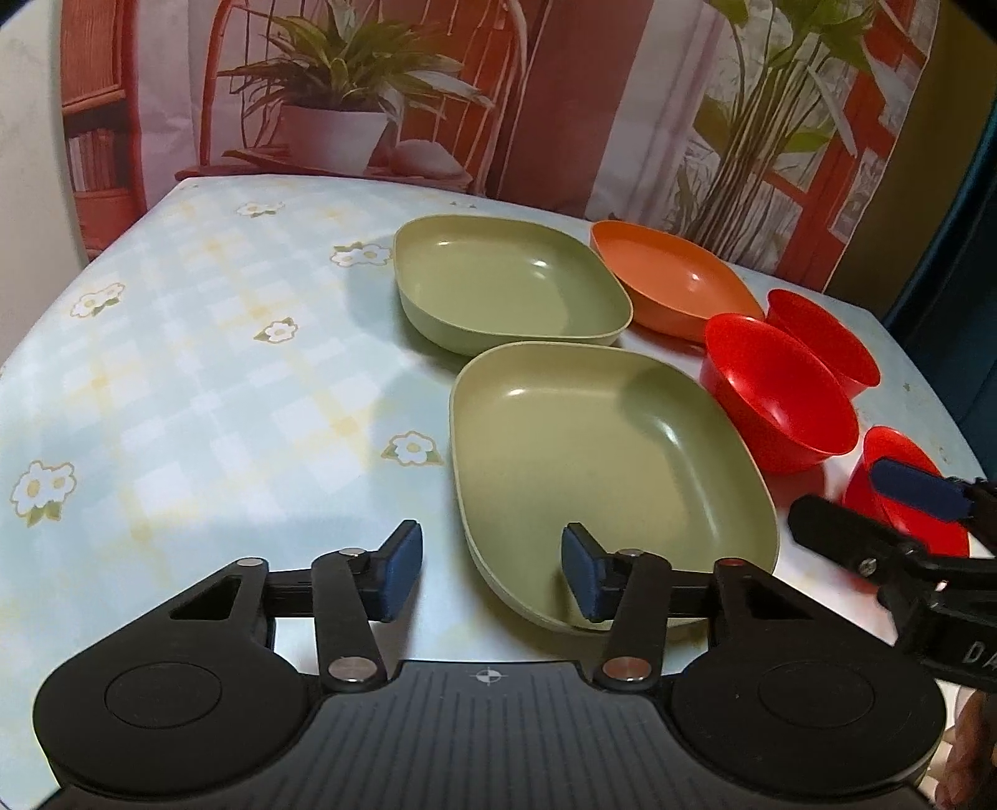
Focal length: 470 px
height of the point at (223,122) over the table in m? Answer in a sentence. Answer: Relative to the table, the height of the point at (223,122) is 0.041 metres.
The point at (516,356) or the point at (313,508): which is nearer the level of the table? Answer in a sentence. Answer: Of the point at (516,356) and the point at (313,508), the point at (313,508) is lower.
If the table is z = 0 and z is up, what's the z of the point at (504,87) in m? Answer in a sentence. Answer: Measured up from the table, the point at (504,87) is at 0.109 metres.
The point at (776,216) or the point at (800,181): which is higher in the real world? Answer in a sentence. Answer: Of the point at (776,216) and the point at (800,181), the point at (800,181) is higher.
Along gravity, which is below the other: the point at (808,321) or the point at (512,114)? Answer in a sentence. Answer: The one that's lower is the point at (808,321).
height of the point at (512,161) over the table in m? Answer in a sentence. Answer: Relative to the table, the height of the point at (512,161) is 0.015 metres.
